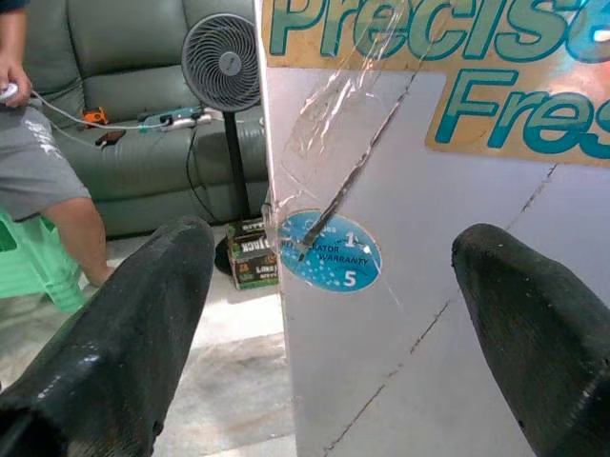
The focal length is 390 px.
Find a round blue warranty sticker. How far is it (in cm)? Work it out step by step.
Pixel: (332, 252)
Edge pixels: (281, 241), (381, 263)
Span in the image = √((381 - 281)² + (263 - 241)²) = 102 px
True span ≈ 7.4 cm
Distance = focal length × true span / span in the image = 390 × 7.4 / 102 = 28.3 cm
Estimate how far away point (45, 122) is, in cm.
105.3
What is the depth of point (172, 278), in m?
0.08
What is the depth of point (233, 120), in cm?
119.6
